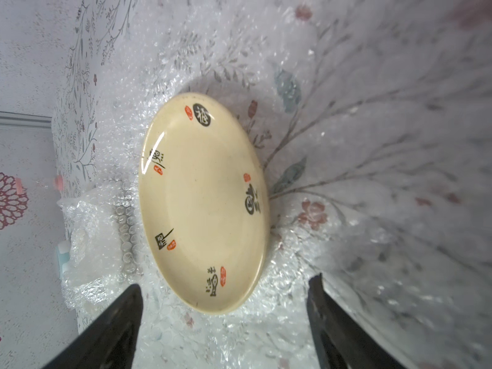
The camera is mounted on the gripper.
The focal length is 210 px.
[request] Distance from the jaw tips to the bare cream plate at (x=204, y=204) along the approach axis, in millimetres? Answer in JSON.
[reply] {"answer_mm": 82}
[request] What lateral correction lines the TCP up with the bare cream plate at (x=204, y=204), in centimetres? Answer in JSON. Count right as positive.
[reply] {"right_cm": -1.9}
